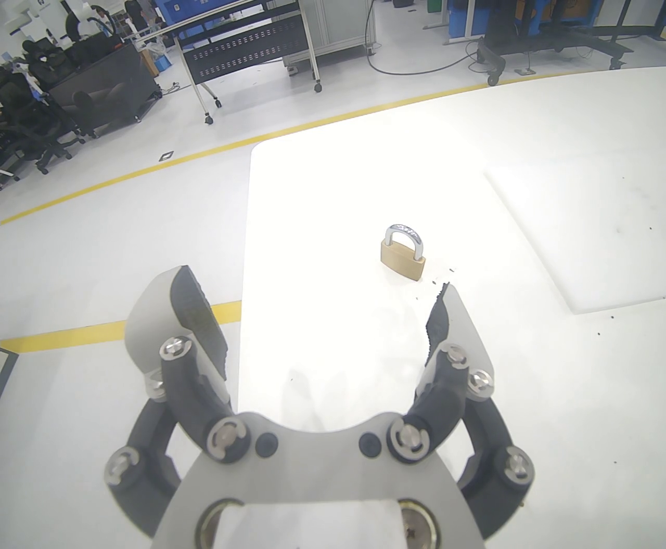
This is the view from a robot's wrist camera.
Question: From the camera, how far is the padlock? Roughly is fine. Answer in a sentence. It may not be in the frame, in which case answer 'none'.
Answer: I'd say 235mm.

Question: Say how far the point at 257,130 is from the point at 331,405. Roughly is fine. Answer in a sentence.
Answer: My estimate is 2286mm.

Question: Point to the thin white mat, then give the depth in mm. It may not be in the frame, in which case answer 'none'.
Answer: 573,234, 240mm

